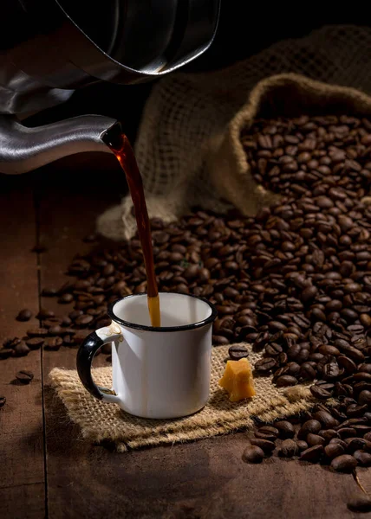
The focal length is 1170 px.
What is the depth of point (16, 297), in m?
0.786
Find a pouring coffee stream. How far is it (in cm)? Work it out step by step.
Position in the image: (139, 209)
Opposite edges: (117, 124), (160, 323)
Span in pixels = √((160 − 117)² + (323 − 124)²) = 204 px
Physical span ≈ 10.4 cm
Depth = focal length × physical span ÷ span in pixels = 1170 × 10.4 ÷ 204 = 59.6 cm
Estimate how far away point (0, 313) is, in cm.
75.9
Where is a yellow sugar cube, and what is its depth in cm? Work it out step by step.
Position in the image: (238, 380)
Opposite edges: (237, 361), (239, 400)
Span in pixels = √((239 − 237)² + (400 − 361)²) = 39 px
Physical span ≈ 2.1 cm
Depth = focal length × physical span ÷ span in pixels = 1170 × 2.1 ÷ 39 = 63.0 cm
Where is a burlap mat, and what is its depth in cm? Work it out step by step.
Position in the image: (177, 428)
Opposite edges: (68, 413), (312, 402)
Span in pixels = √((312 − 68)² + (413 − 402)²) = 244 px
Physical span ≈ 12.8 cm
Depth = focal length × physical span ÷ span in pixels = 1170 × 12.8 ÷ 244 = 61.4 cm
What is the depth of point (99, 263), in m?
0.828
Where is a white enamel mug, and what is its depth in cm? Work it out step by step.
Position in the image: (155, 356)
Opposite edges: (91, 393), (216, 315)
Span in pixels = √((216 − 91)² + (393 − 315)²) = 147 px
Physical span ≈ 7.5 cm
Depth = focal length × physical span ÷ span in pixels = 1170 × 7.5 ÷ 147 = 59.7 cm
